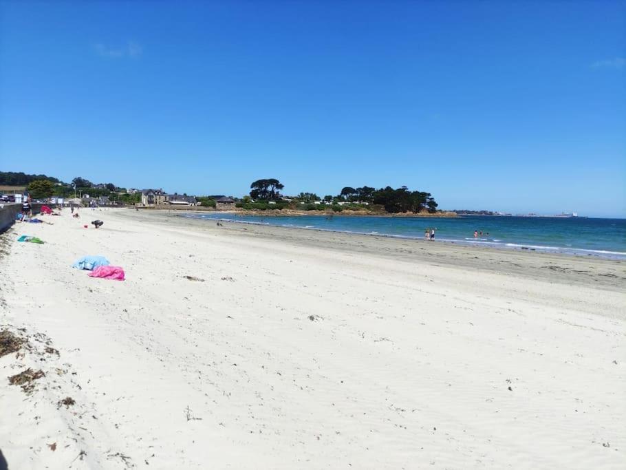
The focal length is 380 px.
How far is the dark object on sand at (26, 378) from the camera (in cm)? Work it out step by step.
Opposite edges: (10, 384), (42, 370)
True span ≈ 36.9 cm
Apparent span = √((42 − 10)² + (384 − 370)²) = 35 px
Distance = focal length × true span / apparent span = 380 × 36.9 / 35 = 400.6 cm
